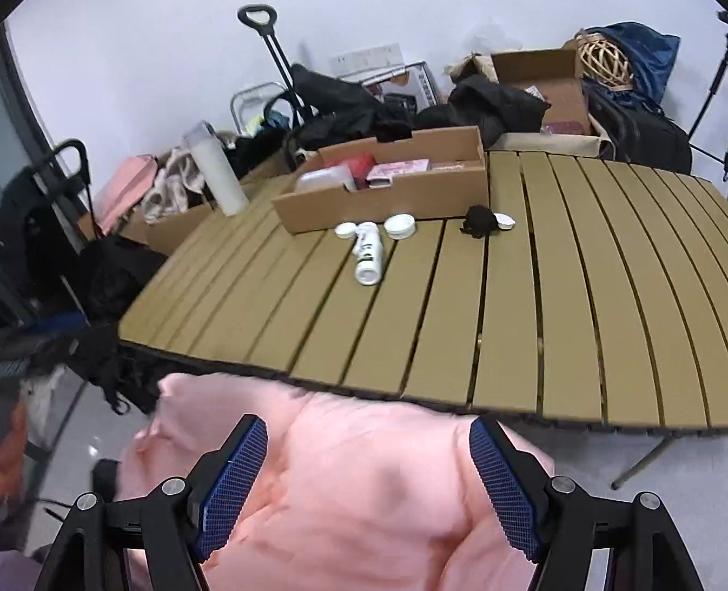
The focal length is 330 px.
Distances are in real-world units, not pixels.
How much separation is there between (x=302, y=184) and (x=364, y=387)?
359 mm

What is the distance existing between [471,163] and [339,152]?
24.8 cm

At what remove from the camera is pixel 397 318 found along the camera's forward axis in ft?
1.092

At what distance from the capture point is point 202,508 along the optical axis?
63 millimetres

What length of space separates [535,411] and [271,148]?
39.00 inches

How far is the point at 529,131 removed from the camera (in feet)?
1.795

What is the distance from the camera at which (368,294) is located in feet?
1.212

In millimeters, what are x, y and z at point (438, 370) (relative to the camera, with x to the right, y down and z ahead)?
(65, 64, 277)

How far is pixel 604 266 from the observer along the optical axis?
0.991ft

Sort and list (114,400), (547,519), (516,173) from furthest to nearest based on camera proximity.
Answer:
(114,400)
(516,173)
(547,519)

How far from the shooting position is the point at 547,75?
0.550 meters

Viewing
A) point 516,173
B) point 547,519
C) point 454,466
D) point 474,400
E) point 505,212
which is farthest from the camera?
point 516,173

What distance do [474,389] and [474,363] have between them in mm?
27

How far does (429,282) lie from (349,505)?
245 mm

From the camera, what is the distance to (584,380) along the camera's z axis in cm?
22.5

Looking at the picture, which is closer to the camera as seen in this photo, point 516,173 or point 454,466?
point 454,466

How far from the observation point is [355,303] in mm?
366

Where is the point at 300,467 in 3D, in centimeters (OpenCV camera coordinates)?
(-5.3, 13.9, 24.3)

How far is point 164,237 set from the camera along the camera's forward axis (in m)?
0.918

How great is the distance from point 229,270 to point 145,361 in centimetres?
51.2

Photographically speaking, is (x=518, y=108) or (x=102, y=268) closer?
(x=518, y=108)

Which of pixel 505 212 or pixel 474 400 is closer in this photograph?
pixel 474 400

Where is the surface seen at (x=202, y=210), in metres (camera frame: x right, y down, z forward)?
(-0.434, -0.238, 0.805)
